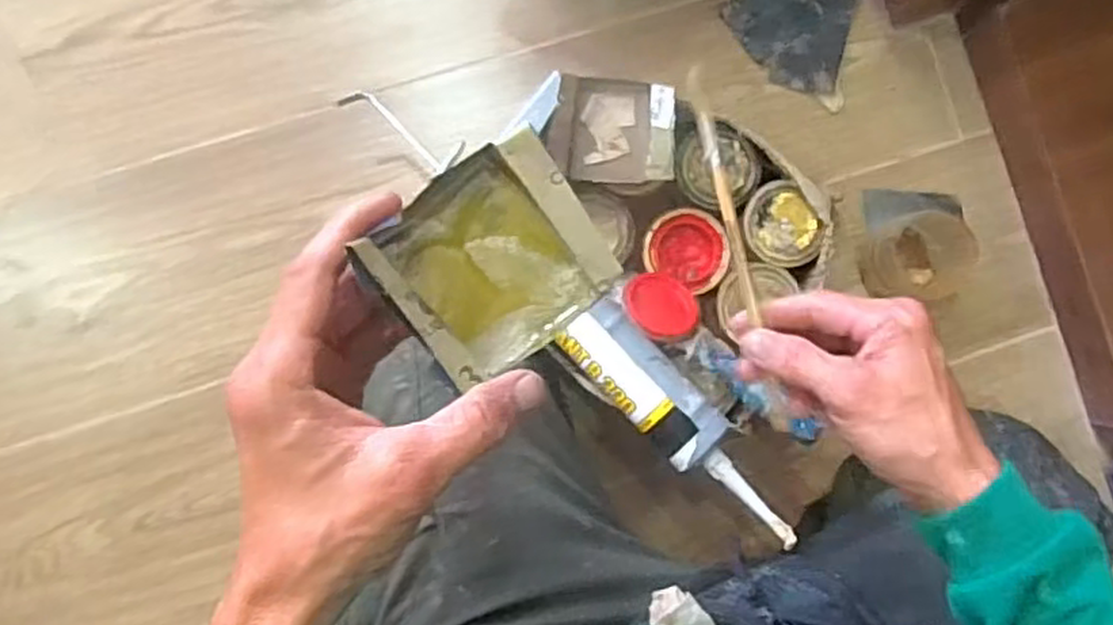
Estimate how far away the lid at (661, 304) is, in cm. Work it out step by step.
Endpoints: (624, 307), (700, 307)
Physical span ≈ 6.1 cm
Apparent span = 700 - 624 = 76 px
Focal length ≈ 830 px
Distance from the camera = focal length × physical span / apparent span = 830 × 6.1 / 76 = 66.6 cm
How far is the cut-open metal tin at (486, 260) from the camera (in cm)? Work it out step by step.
Endpoints: (410, 329), (577, 196)
Physical span ≈ 8.4 cm
Apparent span = √((577 - 410)² + (329 - 196)²) = 213 px
Distance from the camera = focal length × physical span / apparent span = 830 × 8.4 / 213 = 32.7 cm
